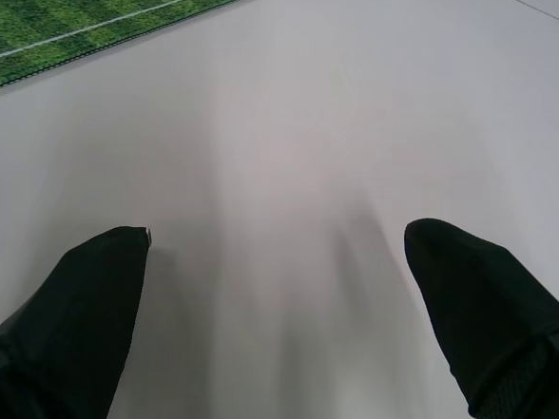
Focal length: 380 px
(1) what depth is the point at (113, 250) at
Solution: Approx. 78 mm
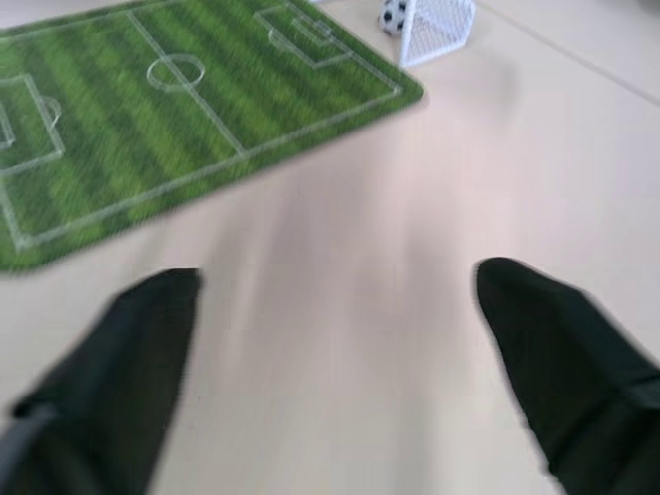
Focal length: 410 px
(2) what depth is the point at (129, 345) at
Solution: Approx. 65 mm
